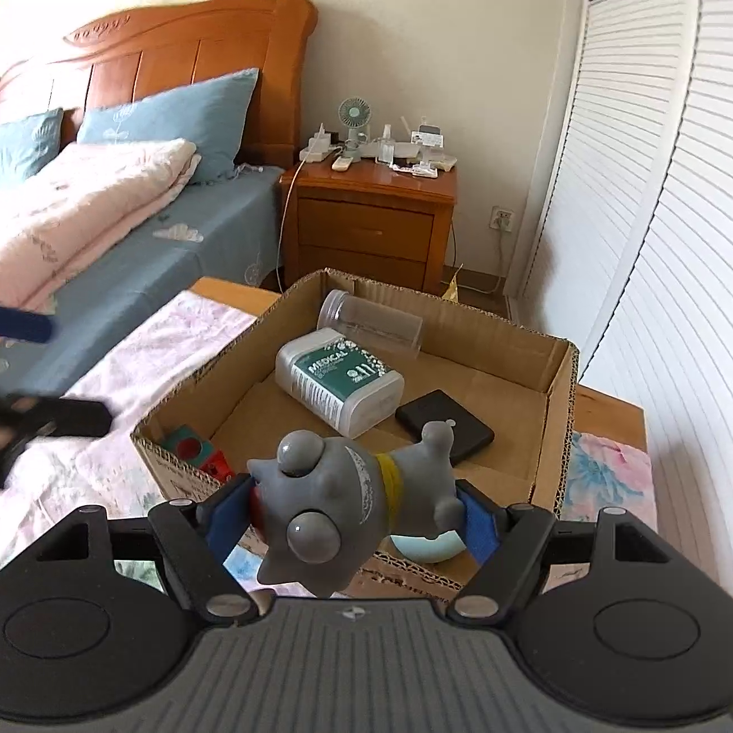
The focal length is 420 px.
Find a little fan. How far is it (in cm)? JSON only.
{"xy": [353, 121], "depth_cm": 107.4}
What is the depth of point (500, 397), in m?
0.363
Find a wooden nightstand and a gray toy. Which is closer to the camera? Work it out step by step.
Wooden nightstand: pixel (367, 214), depth ≈ 105.9 cm
Gray toy: pixel (344, 501), depth ≈ 11.3 cm
Comparison: 11.3 < 105.9
Answer: gray toy
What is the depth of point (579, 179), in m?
0.916
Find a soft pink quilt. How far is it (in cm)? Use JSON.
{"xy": [74, 208], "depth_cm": 67.6}
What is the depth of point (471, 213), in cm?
137.5
